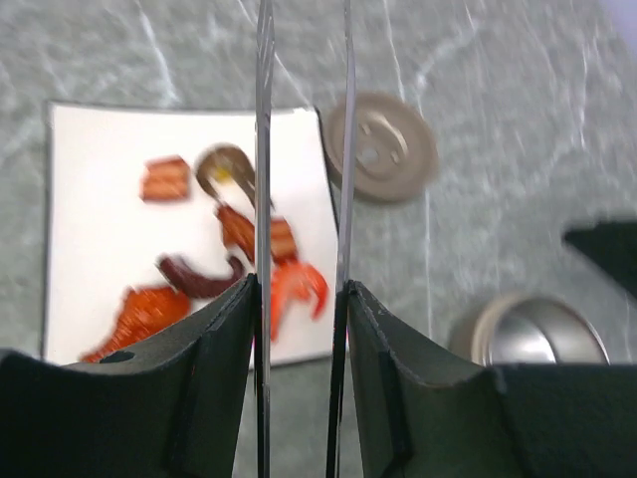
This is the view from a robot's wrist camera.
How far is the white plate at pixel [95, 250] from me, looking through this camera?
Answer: The depth is 27.5 centimeters.
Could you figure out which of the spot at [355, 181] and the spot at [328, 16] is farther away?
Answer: The spot at [328, 16] is more distant.
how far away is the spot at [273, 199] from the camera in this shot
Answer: That's 32.4 centimeters.
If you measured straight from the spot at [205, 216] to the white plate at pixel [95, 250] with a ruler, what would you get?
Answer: Around 8.1 centimeters.
